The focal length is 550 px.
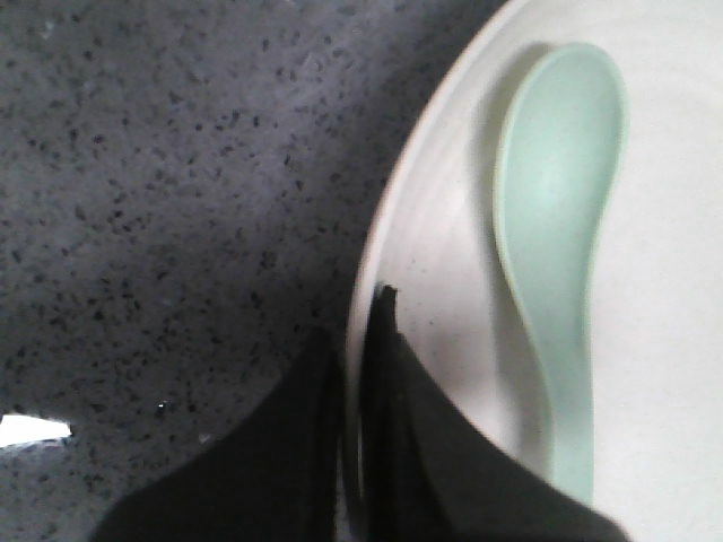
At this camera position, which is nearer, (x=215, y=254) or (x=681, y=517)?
(x=215, y=254)

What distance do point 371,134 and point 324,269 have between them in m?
0.039

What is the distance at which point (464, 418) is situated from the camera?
0.274ft

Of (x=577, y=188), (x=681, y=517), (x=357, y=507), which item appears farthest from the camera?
(x=681, y=517)

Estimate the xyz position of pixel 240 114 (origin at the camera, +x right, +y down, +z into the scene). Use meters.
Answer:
(-0.032, -0.034, 0.143)

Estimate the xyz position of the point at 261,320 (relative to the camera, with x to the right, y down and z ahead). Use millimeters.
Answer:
(-26, 19, 145)

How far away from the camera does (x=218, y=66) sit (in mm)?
141

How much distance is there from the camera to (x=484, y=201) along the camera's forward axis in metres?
0.154

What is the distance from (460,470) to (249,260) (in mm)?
90

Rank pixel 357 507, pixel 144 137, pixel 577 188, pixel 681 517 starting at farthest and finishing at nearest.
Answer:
pixel 681 517
pixel 577 188
pixel 144 137
pixel 357 507

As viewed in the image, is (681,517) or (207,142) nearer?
(207,142)

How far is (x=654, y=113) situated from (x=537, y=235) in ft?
0.181

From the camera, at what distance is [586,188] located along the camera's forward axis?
163mm

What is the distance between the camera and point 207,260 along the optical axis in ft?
0.465

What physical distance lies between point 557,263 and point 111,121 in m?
0.126

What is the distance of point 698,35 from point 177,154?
0.153 meters

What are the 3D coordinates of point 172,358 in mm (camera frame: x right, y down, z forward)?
(-47, 28, 138)

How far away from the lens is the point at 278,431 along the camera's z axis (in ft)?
0.253

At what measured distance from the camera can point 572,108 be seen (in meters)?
0.157

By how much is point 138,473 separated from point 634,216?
158 mm

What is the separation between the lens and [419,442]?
0.075 metres

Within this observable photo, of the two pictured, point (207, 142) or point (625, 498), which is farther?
point (625, 498)

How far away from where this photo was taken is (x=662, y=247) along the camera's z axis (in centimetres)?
17.6
